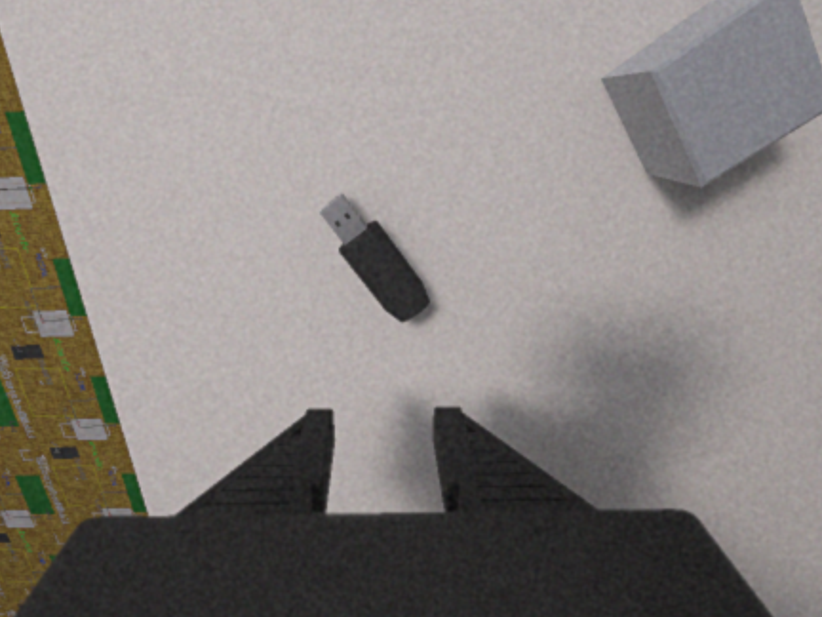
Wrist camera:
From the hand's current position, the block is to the right.
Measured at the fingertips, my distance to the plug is 1.9 inches.
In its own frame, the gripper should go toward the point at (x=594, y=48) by 2.2 inches to the right and 3.2 inches up.
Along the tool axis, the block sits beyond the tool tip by 0.9 inches.
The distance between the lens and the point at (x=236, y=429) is 7.2 inches.
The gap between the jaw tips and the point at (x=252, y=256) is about 2.8 inches.
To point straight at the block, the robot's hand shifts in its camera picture up.
